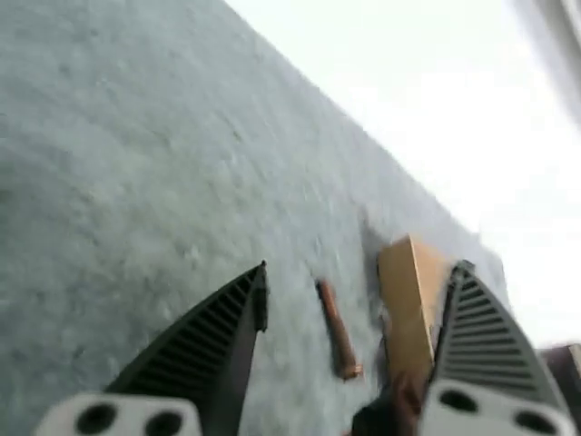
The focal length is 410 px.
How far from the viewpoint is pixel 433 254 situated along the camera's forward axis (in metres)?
0.407

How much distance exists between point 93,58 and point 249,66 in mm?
161

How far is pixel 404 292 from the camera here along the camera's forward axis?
0.358 meters

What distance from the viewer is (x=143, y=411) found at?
72 mm

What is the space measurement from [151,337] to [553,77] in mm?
506

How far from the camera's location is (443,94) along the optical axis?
0.489m

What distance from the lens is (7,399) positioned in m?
0.147

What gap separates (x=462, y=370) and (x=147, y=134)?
0.736 ft

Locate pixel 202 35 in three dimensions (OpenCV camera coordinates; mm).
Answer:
(-74, -153, 346)

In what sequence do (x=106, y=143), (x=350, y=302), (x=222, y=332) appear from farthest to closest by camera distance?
(x=350, y=302), (x=106, y=143), (x=222, y=332)

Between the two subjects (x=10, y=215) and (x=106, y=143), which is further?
(x=106, y=143)

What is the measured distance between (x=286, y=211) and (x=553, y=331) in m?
1.000

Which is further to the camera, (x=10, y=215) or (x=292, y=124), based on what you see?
(x=292, y=124)

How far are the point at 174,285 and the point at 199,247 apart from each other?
0.031m

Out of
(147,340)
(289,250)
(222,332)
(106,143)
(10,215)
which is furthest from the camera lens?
(289,250)

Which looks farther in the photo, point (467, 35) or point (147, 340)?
point (467, 35)

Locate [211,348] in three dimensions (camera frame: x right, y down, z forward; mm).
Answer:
(-19, 31, 96)

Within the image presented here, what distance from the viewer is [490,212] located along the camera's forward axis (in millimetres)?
664

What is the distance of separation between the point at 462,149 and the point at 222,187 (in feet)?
1.310

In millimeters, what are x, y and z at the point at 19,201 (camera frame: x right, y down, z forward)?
(-119, -7, 180)

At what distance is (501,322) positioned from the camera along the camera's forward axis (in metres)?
0.097

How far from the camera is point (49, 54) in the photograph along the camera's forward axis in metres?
0.225

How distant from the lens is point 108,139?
0.230 meters
